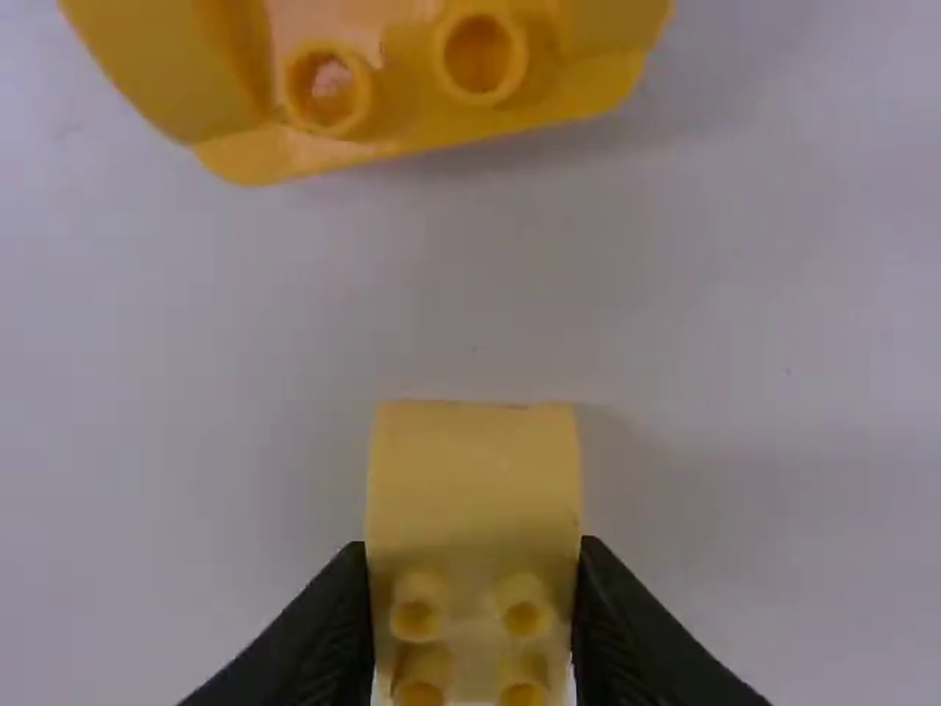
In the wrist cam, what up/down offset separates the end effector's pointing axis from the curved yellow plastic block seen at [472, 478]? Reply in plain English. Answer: I'd say 21 mm up.
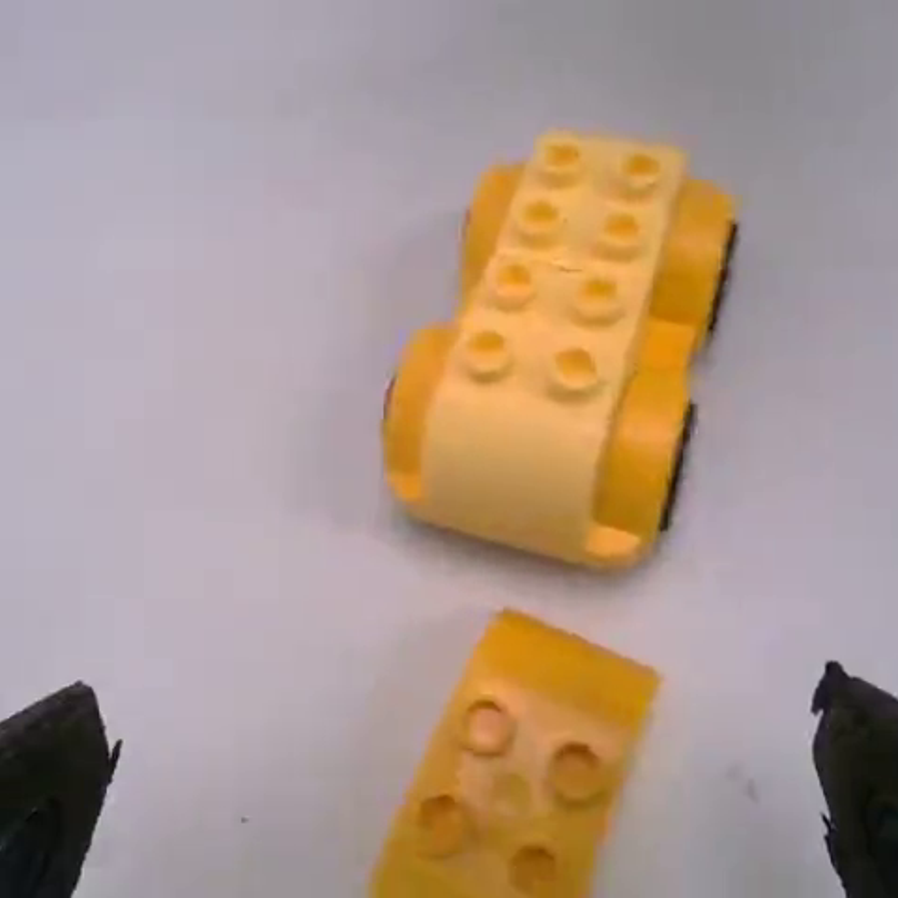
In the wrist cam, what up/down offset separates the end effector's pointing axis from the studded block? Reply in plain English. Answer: I'd say 28 mm down.
